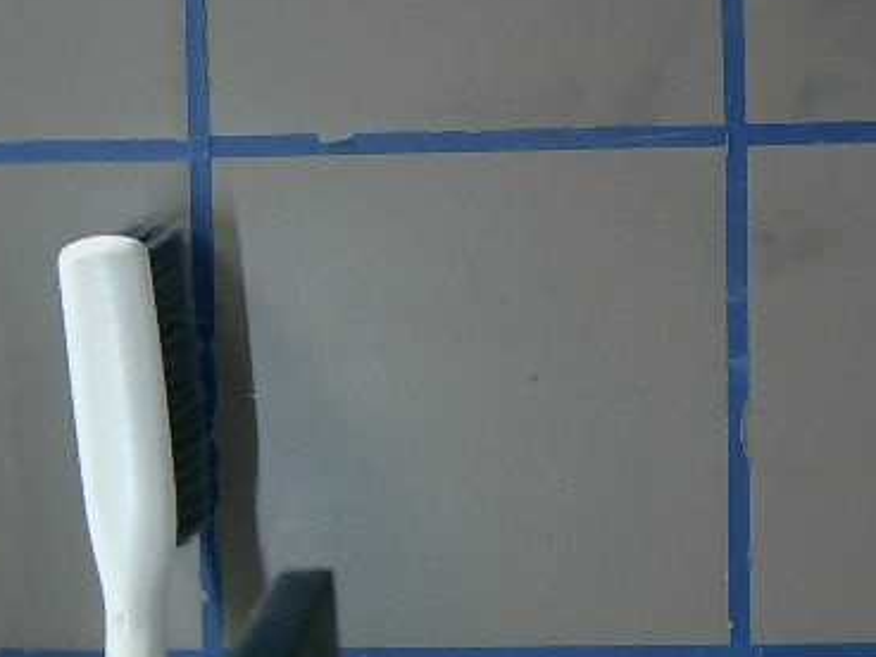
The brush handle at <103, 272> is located 35.7 cm from the end effector's fingertips.
